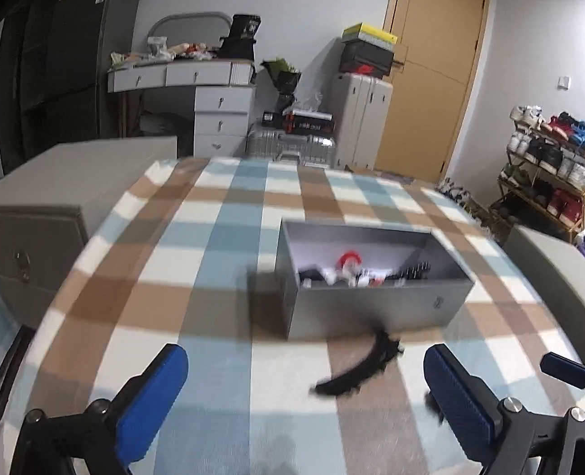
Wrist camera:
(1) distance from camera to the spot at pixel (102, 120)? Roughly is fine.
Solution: About 1418 mm
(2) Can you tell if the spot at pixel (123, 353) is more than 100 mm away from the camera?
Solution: Yes
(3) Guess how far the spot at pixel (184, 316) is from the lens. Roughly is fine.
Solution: About 228 mm
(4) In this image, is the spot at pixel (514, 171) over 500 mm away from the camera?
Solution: Yes
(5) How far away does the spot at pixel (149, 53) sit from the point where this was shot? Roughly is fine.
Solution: About 1321 mm
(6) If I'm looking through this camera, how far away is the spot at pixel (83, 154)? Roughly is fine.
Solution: About 465 mm
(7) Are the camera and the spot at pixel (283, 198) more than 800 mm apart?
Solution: No
